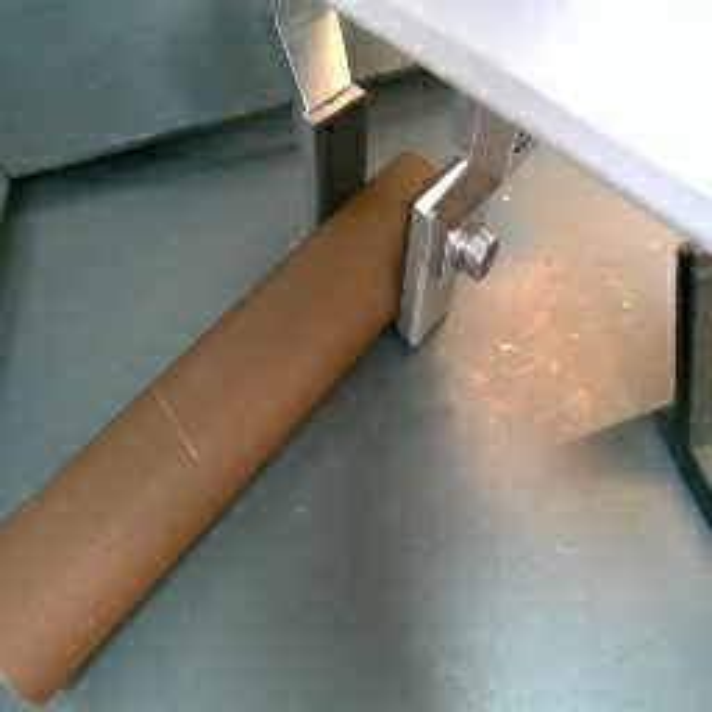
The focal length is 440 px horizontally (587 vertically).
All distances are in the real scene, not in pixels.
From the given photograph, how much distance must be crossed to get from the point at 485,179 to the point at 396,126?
0.265 ft

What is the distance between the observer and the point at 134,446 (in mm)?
114

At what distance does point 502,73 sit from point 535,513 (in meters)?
0.086

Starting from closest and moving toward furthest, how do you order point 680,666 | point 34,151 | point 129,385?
point 680,666 → point 129,385 → point 34,151

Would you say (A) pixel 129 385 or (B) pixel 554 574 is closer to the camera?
(B) pixel 554 574

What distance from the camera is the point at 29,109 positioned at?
0.580 feet

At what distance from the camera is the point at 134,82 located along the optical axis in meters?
0.180

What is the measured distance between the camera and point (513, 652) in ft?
0.340

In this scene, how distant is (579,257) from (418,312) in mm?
66

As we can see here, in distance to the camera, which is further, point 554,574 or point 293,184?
point 293,184

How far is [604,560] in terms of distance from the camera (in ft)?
0.364

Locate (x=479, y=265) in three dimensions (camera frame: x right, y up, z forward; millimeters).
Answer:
(37, 20, 122)

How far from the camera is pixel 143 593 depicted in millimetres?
113

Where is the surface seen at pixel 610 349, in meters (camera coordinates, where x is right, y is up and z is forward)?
(0.084, 0.002, 0.137)

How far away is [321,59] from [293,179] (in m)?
0.052

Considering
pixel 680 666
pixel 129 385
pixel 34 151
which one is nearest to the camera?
pixel 680 666

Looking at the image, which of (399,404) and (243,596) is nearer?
(243,596)

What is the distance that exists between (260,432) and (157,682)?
52mm

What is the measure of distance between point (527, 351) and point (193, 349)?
10.4 cm

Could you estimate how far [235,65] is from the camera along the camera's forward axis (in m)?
0.184

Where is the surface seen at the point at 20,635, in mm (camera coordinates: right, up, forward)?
(-76, -48, 101)

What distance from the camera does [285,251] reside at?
162mm

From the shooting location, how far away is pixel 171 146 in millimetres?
197
